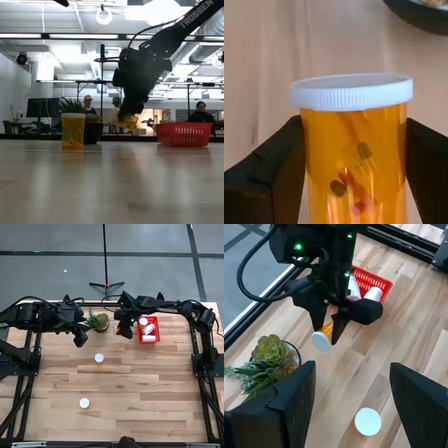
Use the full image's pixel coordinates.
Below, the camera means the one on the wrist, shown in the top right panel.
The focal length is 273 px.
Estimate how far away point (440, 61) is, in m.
0.169
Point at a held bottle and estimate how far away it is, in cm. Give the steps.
Location: (353, 152)
Endpoints: (305, 152), (404, 152)
Span in pixels = 404 - 305 = 99 px
Actual span ≈ 3.3 cm
Depth = focal length * actual span / span in pixels = 273 * 3.3 / 99 = 9.1 cm
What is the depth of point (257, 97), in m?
0.198
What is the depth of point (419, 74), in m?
0.170
